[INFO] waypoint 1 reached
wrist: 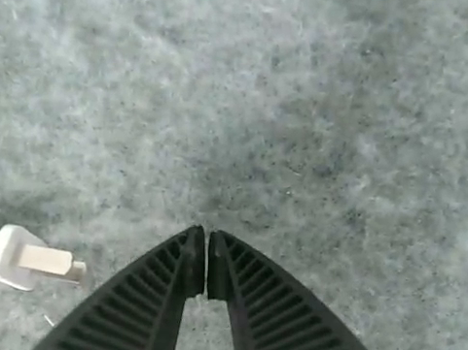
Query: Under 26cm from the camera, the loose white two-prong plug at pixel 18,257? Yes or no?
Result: Yes
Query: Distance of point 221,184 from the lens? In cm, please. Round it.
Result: 14
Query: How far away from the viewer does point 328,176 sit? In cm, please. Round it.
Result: 14
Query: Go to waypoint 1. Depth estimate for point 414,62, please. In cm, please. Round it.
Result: 14
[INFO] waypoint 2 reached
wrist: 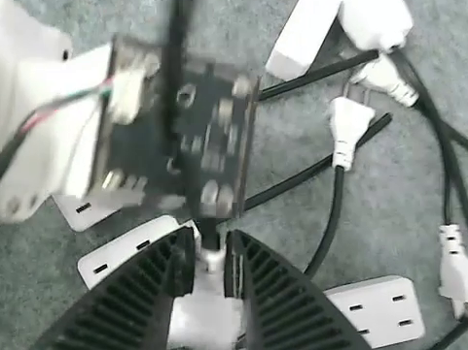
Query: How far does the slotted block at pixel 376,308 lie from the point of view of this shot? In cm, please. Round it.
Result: 21
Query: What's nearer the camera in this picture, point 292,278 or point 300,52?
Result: point 292,278
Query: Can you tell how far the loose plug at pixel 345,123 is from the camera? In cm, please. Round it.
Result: 23
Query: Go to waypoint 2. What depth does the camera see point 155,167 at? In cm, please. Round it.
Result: 13
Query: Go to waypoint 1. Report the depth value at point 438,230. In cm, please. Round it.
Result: 14
